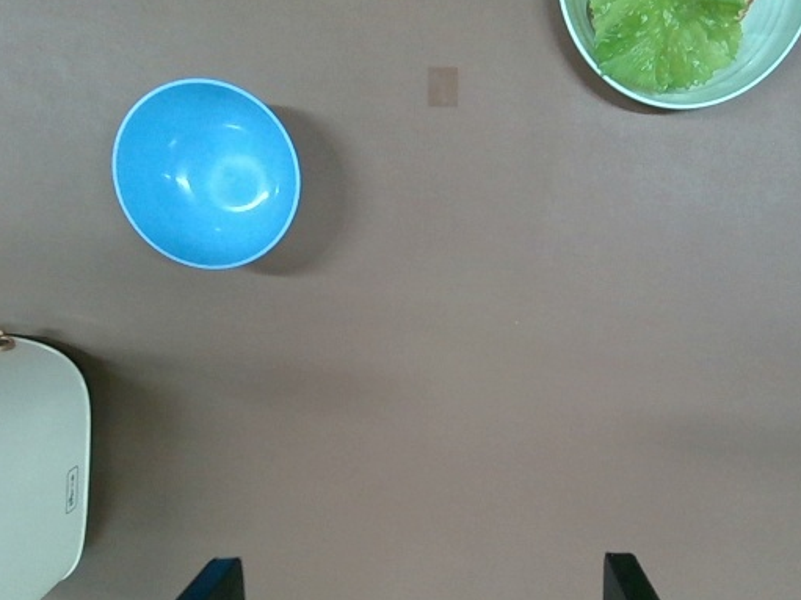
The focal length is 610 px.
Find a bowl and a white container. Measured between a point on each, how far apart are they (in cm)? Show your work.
Bowl: pixel (204, 159), depth ≈ 47.9 cm
White container: pixel (24, 393), depth ≈ 44.3 cm
Gap in the image plane ≈ 21.8 cm
Depth gap = 47.9 - 44.3 = 3.6 cm
Distance = √(gap in the image plane² + depth gap²) = √(21.8² + 3.6²) = 22.1 cm
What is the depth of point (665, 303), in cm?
52.8
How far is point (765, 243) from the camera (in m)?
0.520
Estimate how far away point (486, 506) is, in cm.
56.6
